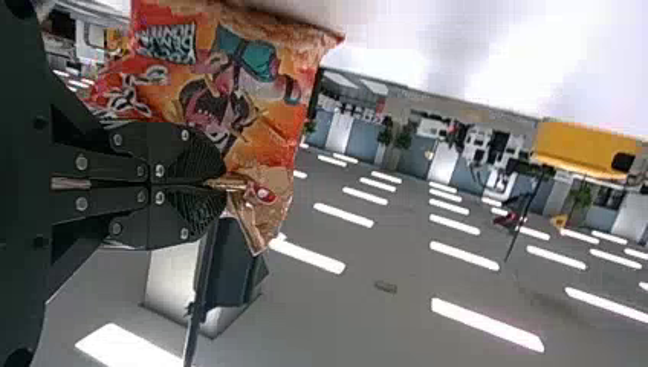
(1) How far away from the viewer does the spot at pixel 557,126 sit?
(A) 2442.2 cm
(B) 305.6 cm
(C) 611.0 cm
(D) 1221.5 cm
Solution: (B) 305.6 cm
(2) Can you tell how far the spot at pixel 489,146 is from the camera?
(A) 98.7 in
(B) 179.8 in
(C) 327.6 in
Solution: (C) 327.6 in
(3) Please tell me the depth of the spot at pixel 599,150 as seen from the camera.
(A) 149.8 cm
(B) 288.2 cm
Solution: (B) 288.2 cm
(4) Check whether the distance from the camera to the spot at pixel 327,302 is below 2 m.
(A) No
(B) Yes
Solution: (A) No
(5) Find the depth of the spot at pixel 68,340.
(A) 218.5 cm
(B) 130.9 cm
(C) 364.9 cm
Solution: (A) 218.5 cm
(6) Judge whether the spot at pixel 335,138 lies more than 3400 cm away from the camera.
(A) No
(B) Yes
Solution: (A) No
